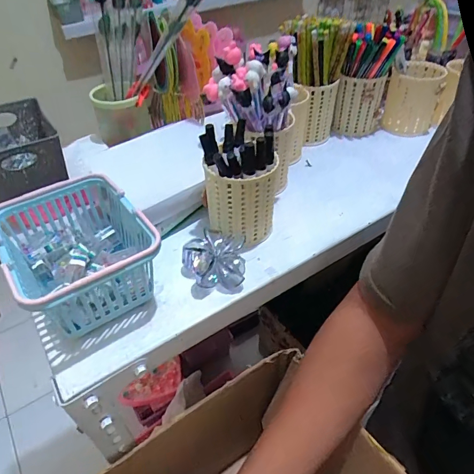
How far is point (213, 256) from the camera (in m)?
0.41
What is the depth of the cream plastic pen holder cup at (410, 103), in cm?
66.6
